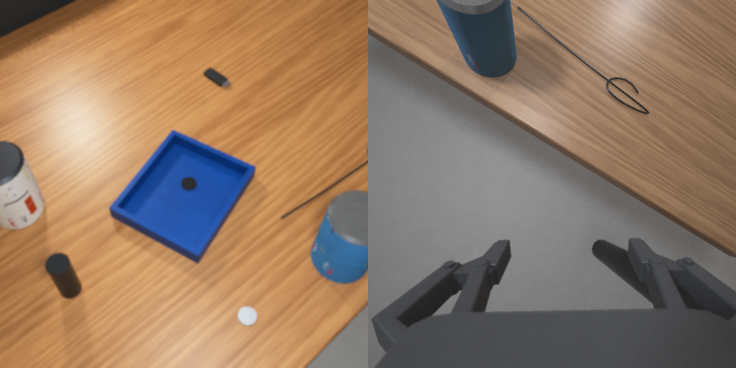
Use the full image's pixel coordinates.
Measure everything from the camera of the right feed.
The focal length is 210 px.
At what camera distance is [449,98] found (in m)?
0.990

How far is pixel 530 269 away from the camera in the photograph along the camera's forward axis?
36.58 inches

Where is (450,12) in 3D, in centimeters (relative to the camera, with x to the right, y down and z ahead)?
(-9.8, -16.8, 21.8)

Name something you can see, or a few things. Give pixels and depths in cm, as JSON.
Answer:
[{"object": "can", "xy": [483, 34], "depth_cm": 23.7}]

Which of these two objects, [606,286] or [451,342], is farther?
[606,286]

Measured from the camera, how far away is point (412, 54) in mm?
314

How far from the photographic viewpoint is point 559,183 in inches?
38.65

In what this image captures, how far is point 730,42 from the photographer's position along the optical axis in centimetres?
36.0

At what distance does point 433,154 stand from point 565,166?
57.0cm

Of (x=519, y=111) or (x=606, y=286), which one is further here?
(x=606, y=286)

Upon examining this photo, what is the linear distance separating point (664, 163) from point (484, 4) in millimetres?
305

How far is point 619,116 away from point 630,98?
3.7 centimetres

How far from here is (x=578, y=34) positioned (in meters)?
0.336

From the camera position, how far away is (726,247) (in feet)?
1.033

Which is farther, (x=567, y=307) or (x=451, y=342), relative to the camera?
(x=567, y=307)

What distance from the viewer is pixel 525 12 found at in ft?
1.081

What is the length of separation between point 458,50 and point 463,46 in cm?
6.7

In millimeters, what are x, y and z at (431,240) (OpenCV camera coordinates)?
(-484, 234, 917)
